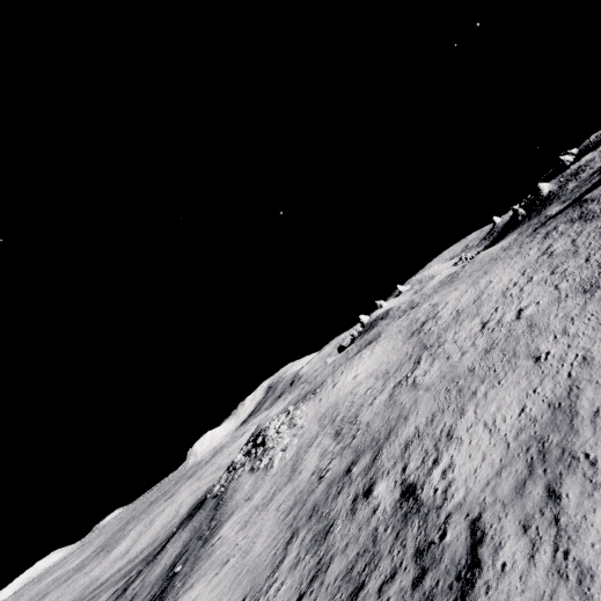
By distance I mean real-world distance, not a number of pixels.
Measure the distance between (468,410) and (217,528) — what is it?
81.3 ft

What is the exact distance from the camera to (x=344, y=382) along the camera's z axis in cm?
3962

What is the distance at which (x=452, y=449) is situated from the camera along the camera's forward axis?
57.5 feet

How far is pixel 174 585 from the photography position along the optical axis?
27.6m

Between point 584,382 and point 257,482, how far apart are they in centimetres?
2853

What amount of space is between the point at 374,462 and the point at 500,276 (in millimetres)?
24198

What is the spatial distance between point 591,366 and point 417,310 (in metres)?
37.0

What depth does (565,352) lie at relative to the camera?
17.6 meters

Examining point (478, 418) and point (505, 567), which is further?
point (478, 418)

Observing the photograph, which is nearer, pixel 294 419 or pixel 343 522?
pixel 343 522

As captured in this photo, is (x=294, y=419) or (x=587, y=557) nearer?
(x=587, y=557)

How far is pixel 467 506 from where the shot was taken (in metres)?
13.7

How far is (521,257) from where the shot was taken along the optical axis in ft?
120

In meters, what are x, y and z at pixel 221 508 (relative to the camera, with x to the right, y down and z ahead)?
(-7.49, 20.17, 36.05)

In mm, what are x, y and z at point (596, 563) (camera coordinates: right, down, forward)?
(7234, 6415, 8623)

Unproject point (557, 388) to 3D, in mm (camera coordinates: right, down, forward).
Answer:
(11424, 3926, 15832)

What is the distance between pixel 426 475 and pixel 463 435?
2684 millimetres

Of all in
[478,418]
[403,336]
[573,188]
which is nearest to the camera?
[478,418]

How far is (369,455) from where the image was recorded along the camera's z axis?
23208mm

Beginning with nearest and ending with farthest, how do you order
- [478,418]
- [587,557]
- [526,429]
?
[587,557], [526,429], [478,418]

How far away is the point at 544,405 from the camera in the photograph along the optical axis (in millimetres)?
15464

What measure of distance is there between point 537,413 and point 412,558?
25.8 feet

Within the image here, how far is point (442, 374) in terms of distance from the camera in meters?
25.7
